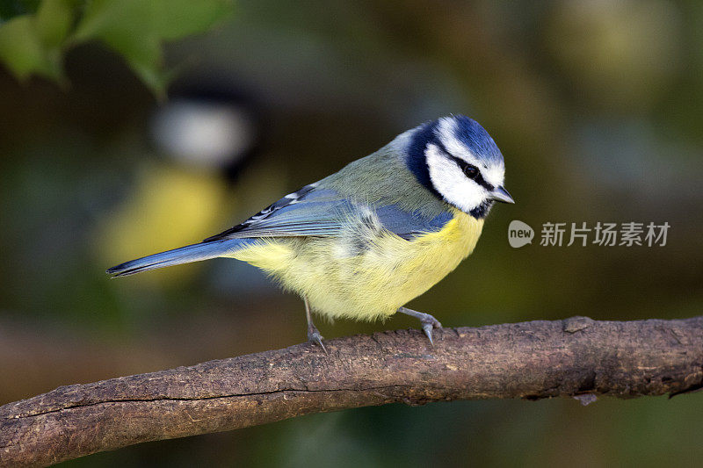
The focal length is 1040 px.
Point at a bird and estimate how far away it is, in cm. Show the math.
Pixel: (371, 227)
Opposite edges: (114, 277), (504, 175)
Span in the image = √((504 - 114)² + (277 - 175)²) = 403 px
True span ≈ 11.0 cm
Depth = focal length · true span / span in the image = 1040 · 11.0 / 403 = 28.4 cm
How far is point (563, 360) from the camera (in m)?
0.273
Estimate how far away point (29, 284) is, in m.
0.400
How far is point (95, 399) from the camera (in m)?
0.245
